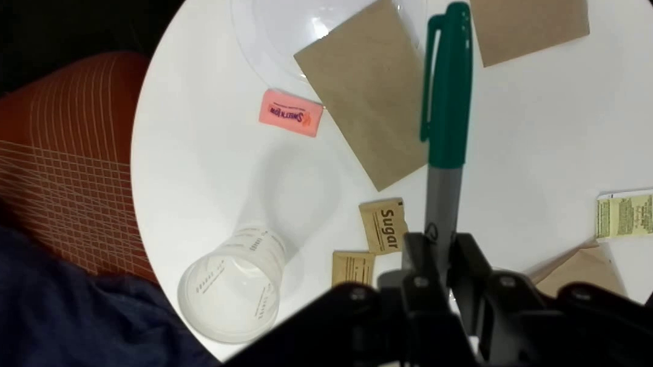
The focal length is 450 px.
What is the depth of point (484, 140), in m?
0.458
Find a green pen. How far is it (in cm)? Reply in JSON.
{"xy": [452, 85], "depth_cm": 13.9}
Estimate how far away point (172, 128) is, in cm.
46.1
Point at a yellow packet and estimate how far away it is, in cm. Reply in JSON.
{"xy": [627, 215], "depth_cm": 47.9}
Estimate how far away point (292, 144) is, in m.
0.462
